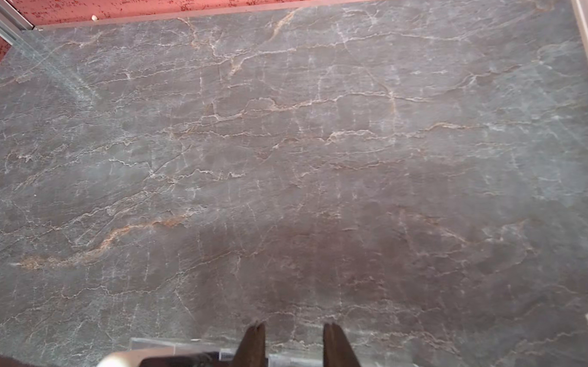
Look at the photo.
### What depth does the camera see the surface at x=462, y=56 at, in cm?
26.1 centimeters

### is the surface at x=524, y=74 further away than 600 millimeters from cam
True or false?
False

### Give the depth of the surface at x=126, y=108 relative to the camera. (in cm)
31.9 centimeters

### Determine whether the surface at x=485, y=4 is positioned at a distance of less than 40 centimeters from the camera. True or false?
True

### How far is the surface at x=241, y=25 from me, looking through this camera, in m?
0.339 meters

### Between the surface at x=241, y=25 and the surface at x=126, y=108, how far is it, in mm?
159 millimeters

